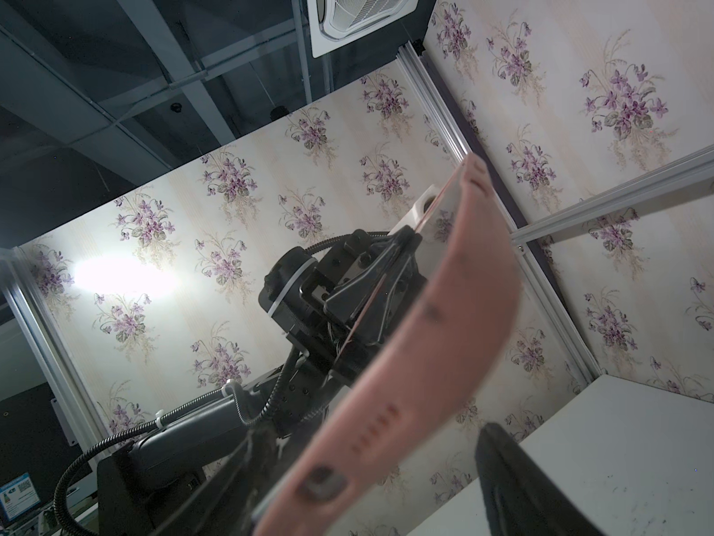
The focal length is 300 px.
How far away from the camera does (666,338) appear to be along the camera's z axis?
1.787 feet

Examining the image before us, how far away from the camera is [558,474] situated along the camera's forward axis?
1.785 ft

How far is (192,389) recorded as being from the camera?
2.294 feet

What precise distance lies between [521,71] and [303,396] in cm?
70.6

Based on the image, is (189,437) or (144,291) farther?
(144,291)

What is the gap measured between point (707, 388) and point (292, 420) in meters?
0.720

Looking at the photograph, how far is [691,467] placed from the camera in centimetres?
42.0

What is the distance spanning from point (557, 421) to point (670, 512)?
267mm

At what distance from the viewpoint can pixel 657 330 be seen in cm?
55.4

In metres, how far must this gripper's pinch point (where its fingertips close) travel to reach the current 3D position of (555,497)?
0.050

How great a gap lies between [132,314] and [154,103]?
2403mm

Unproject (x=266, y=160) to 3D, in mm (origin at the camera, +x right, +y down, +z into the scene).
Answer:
(-223, -252, 768)

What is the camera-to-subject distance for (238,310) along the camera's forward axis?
0.727 metres

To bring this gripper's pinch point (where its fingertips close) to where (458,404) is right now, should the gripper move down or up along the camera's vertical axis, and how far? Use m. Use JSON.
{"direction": "up", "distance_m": 0.032}

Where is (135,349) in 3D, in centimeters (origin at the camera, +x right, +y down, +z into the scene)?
(-48.6, 16.8, 69.9)

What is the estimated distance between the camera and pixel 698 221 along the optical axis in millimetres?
434

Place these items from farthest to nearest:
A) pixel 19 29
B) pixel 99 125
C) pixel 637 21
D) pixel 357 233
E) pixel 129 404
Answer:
pixel 99 125, pixel 19 29, pixel 129 404, pixel 637 21, pixel 357 233

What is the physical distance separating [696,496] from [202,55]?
311.1 cm

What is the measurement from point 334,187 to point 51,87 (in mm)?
2270

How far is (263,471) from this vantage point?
0.306 ft

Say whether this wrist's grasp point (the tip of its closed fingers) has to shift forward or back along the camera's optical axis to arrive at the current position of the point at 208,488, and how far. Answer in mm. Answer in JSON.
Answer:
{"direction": "back", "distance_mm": 20}

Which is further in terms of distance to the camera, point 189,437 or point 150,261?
point 150,261

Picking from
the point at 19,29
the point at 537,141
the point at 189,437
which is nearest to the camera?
the point at 189,437

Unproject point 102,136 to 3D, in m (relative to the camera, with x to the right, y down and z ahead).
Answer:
(-1.925, -0.934, 2.406)

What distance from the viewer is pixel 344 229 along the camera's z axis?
76.5 centimetres

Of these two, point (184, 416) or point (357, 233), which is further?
point (184, 416)

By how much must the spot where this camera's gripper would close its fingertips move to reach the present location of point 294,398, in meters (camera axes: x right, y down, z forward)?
(-0.063, 0.067, 0.198)
